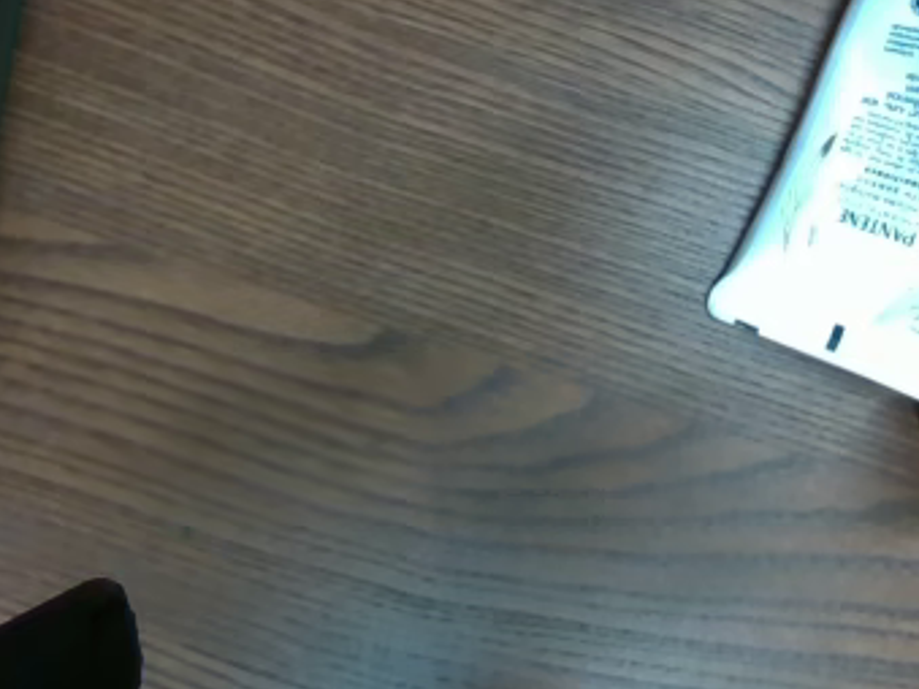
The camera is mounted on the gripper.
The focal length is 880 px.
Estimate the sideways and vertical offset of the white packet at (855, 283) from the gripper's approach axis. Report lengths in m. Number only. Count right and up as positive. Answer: [0.077, -0.026]
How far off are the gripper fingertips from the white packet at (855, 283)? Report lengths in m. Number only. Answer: 0.176
